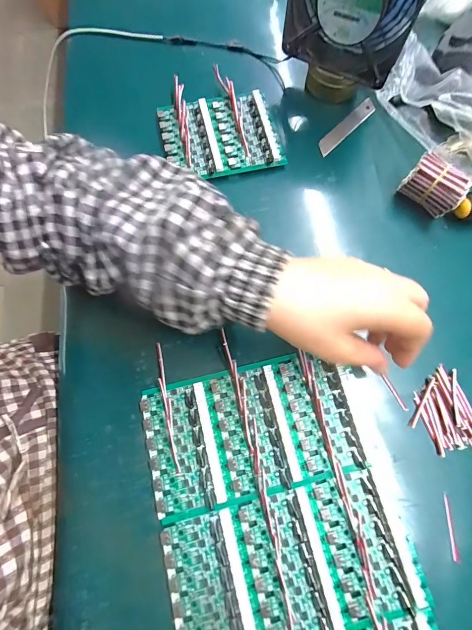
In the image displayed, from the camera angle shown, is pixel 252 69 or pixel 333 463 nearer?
pixel 333 463

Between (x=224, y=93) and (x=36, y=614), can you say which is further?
(x=224, y=93)

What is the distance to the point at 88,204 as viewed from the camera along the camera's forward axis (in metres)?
0.220

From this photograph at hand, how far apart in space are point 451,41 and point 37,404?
1.884 ft

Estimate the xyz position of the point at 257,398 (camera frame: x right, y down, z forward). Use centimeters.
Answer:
(1.9, 7.4, 28.8)

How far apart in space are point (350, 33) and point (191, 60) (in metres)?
0.206

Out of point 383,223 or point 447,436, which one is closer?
point 447,436

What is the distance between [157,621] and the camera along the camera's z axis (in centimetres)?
24.4

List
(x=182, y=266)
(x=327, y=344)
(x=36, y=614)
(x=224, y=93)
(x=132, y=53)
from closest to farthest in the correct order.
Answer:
(x=182, y=266), (x=327, y=344), (x=36, y=614), (x=224, y=93), (x=132, y=53)

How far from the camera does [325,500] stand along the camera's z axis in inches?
10.42

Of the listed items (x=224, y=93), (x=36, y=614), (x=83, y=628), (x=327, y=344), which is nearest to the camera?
(x=327, y=344)

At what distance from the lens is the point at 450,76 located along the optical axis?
1.036 ft

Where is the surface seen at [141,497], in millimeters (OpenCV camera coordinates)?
(-78, 150, 269)

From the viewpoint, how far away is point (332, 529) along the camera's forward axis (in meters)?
0.259

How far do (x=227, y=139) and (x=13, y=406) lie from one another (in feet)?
1.144

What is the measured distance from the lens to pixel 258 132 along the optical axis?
358 millimetres

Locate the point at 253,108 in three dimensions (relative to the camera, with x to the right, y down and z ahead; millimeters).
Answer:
(20, -231, 366)

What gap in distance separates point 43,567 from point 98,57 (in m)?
0.573

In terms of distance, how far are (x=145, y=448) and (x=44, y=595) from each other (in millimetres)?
151

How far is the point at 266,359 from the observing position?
301 mm

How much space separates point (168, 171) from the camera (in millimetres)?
252

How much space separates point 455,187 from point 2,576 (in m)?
0.475

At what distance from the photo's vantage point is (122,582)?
250 millimetres
